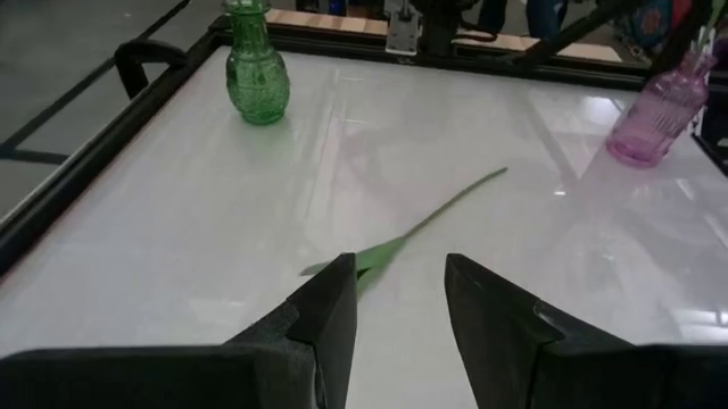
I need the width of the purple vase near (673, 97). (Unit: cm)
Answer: Around 5.9 cm
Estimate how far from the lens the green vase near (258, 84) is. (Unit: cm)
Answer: Around 42.2 cm
